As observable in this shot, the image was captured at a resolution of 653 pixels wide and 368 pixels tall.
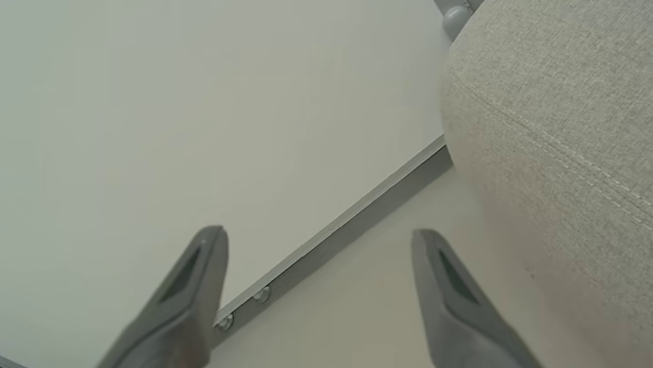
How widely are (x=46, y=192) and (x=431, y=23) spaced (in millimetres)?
574

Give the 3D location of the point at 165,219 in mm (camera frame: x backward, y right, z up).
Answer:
(-701, -247, -53)

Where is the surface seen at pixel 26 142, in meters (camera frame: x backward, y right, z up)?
(-0.610, -0.401, 0.056)

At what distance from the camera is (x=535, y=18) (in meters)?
0.320

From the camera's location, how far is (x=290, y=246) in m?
0.768

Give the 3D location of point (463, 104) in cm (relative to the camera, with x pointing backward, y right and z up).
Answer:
(-36.8, 10.3, 6.0)

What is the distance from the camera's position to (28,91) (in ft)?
1.914

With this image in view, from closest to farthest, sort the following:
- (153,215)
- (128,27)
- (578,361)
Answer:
(578,361) → (128,27) → (153,215)

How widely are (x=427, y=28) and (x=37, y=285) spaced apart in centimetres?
70.0

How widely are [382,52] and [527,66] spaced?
1.151 ft

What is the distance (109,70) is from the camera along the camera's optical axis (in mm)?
591

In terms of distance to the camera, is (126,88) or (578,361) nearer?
(578,361)

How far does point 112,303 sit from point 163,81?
394mm

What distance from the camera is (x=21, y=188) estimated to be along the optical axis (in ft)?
2.087

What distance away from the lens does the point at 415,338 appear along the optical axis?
575 mm

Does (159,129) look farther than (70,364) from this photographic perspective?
No

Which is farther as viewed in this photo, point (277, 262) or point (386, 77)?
point (277, 262)

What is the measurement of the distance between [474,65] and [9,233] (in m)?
0.673

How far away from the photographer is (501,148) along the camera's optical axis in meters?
0.314

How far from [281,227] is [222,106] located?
21.6cm

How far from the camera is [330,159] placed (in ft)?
2.306

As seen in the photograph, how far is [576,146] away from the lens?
251 millimetres

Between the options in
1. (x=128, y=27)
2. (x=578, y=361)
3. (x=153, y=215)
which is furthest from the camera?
(x=153, y=215)
